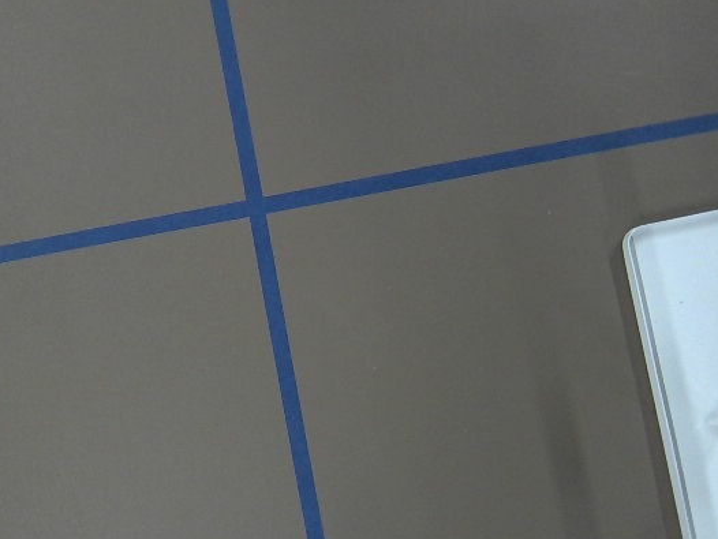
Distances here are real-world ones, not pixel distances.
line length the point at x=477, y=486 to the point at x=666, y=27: 29.1cm
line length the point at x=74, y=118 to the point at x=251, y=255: 13.4cm
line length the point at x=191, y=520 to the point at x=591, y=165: 31.2cm
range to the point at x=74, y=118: 37.6cm
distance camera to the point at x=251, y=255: 37.2cm
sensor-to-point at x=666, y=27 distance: 38.3cm
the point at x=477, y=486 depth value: 36.6cm
